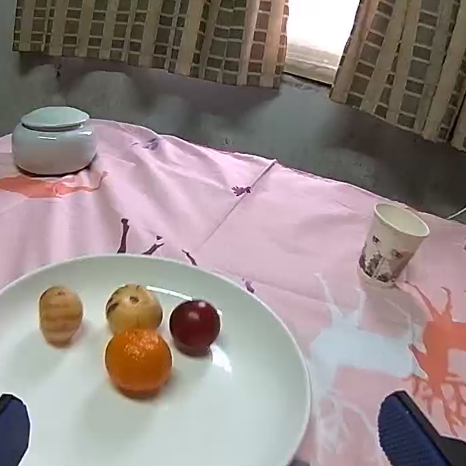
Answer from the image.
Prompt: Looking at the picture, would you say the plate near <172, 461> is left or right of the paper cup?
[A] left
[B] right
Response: [A] left

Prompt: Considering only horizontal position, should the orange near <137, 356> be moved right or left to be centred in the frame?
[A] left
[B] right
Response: [B] right

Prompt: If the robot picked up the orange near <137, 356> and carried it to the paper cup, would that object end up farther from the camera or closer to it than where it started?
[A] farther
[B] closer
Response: [A] farther

